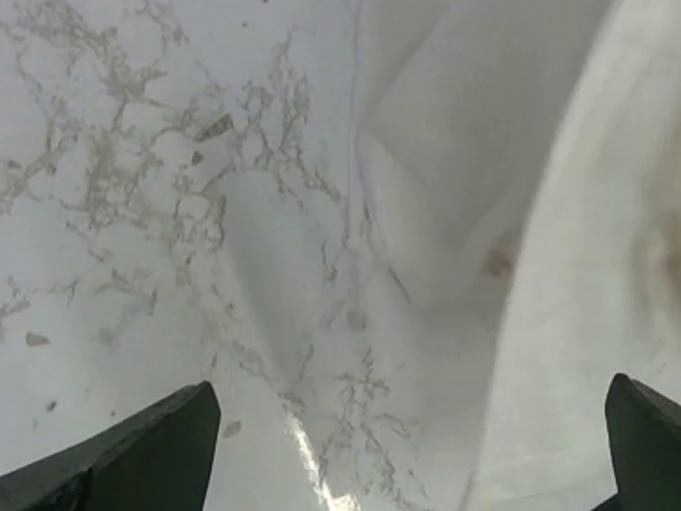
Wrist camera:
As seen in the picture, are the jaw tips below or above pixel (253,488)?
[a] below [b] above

[b]

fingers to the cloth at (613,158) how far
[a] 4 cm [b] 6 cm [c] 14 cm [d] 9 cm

[c]

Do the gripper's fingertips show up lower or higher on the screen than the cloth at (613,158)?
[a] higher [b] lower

[b]

